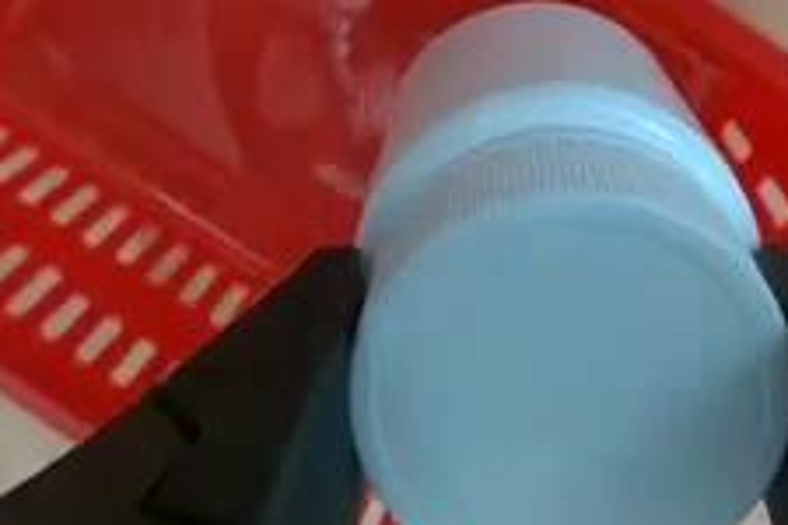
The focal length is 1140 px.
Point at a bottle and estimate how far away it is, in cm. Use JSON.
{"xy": [572, 337], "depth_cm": 8.8}
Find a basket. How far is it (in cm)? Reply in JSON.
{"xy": [22, 19], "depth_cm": 22.3}
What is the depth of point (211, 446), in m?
0.07
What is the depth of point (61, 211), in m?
0.21
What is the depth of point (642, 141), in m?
0.10
